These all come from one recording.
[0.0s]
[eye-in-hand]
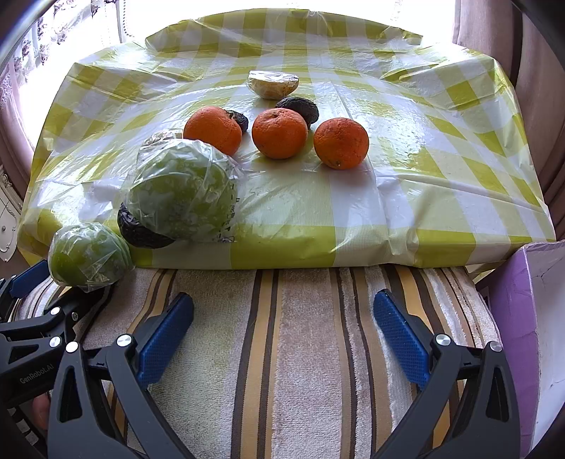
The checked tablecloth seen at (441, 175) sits 15 centimeters from the camera.
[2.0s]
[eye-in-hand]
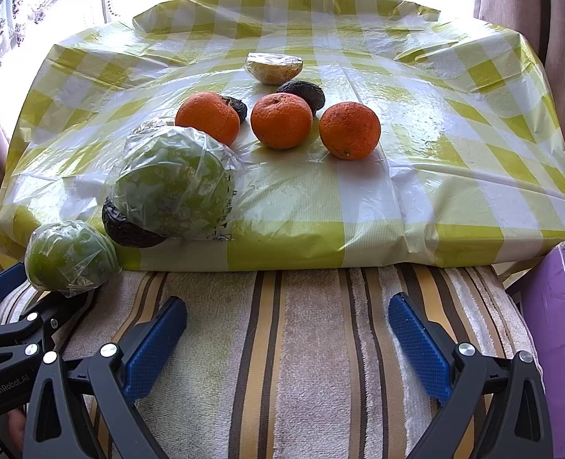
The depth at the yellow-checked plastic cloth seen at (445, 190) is 13 centimeters.
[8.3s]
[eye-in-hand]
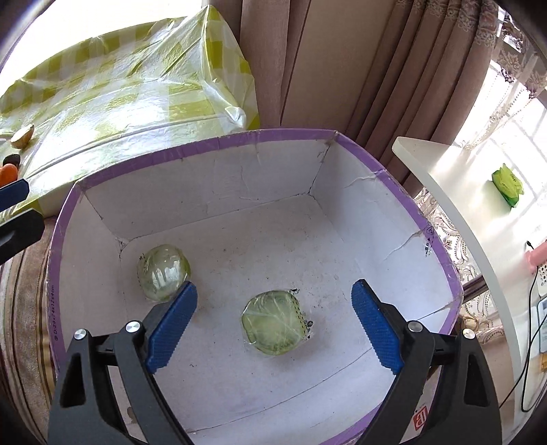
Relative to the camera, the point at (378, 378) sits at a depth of 18 centimeters.
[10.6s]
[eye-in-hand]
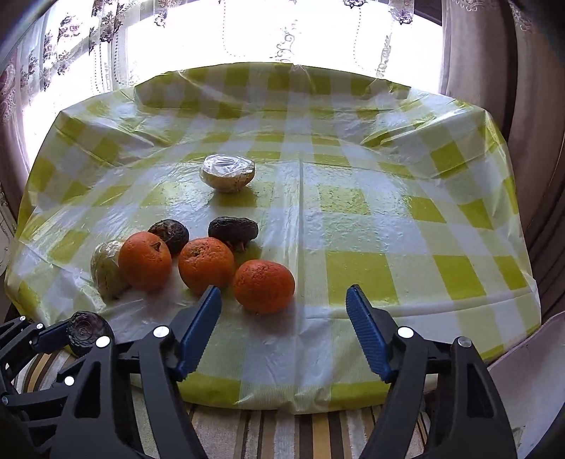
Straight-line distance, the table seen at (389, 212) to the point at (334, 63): 49 centimeters.
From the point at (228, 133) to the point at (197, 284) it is 39 centimeters.
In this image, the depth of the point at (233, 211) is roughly 23 centimeters.
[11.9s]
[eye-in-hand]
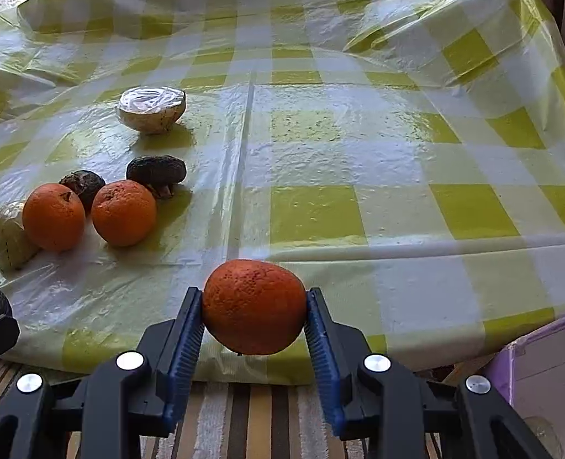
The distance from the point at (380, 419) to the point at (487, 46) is 41 centimeters.
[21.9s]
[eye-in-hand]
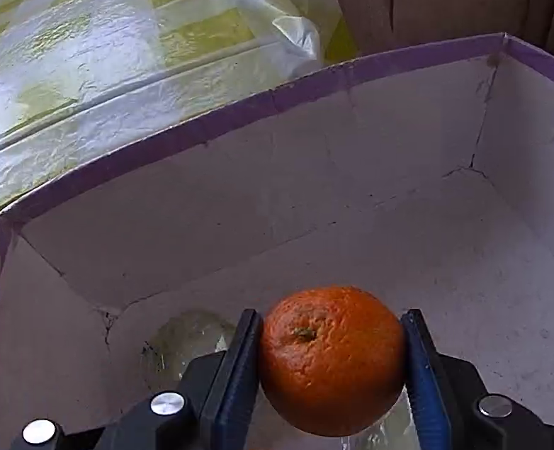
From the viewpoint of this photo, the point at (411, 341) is 10 centimeters away.
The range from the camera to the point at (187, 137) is 20 centimeters.
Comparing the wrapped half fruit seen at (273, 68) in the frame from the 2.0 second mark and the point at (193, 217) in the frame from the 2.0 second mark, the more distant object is the wrapped half fruit seen at (273, 68) in the frame from the 2.0 second mark.
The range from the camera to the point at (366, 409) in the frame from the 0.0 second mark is 6 centimeters.
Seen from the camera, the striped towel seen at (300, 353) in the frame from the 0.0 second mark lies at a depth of 8 centimeters.
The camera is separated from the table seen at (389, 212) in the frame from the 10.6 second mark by 23 centimeters.
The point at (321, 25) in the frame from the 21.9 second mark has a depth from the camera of 40 centimeters.
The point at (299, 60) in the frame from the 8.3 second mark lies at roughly 45 centimeters from the camera.
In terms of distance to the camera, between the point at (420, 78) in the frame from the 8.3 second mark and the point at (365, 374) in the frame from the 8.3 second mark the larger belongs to the point at (420, 78) in the frame from the 8.3 second mark.
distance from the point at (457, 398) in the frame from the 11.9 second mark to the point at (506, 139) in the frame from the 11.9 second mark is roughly 31 centimeters
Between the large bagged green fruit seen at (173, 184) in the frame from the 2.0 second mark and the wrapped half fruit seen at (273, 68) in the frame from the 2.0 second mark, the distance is 20 centimeters.
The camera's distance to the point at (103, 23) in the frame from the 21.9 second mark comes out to 31 centimeters.
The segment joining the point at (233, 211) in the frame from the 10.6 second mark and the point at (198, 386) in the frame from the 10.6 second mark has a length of 17 centimeters.
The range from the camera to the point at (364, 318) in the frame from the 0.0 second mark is 10 centimeters.
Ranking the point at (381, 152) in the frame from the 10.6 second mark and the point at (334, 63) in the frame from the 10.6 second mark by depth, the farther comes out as the point at (334, 63) in the frame from the 10.6 second mark.
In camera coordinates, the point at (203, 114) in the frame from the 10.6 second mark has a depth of 46 centimeters.
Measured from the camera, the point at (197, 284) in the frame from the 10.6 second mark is 13 centimeters away.
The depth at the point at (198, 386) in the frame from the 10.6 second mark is 10 centimeters.
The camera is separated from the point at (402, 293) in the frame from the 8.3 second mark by 21 centimeters.
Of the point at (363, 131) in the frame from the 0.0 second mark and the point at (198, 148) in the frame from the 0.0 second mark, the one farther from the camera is the point at (363, 131) in the frame from the 0.0 second mark.
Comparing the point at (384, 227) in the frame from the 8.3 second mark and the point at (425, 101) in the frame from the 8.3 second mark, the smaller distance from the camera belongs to the point at (384, 227) in the frame from the 8.3 second mark.
